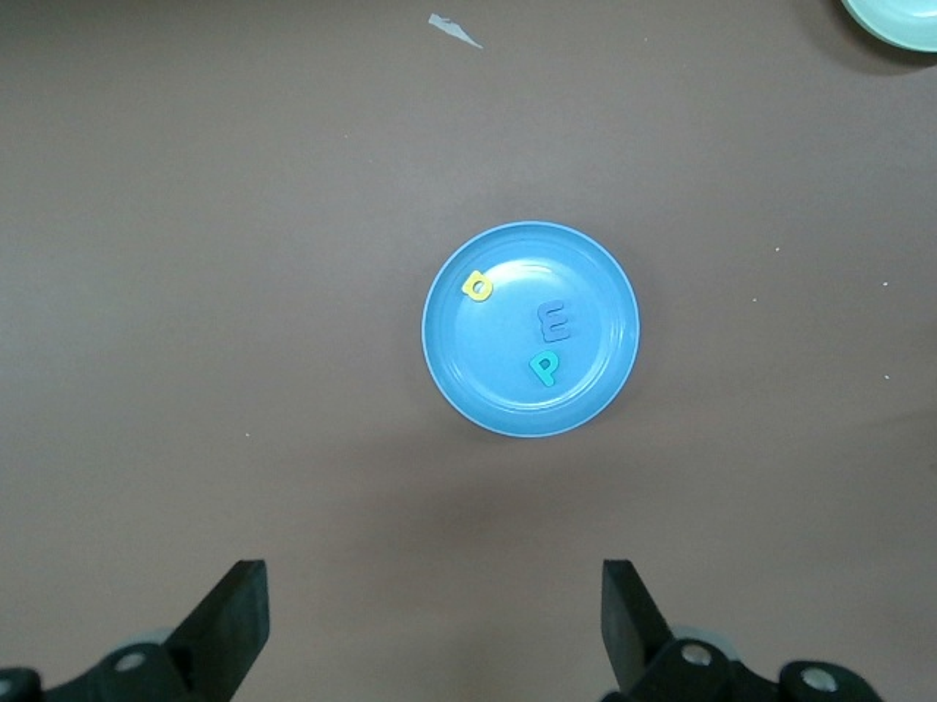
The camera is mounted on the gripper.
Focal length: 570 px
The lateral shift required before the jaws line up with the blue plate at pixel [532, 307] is 2.6 inches to the right.
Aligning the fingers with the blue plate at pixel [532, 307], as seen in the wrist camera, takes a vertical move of 3.0 inches up.
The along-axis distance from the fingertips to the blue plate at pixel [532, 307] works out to 14.8 inches.
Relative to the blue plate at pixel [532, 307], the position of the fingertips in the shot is lower.
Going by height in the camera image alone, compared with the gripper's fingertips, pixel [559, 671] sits lower.
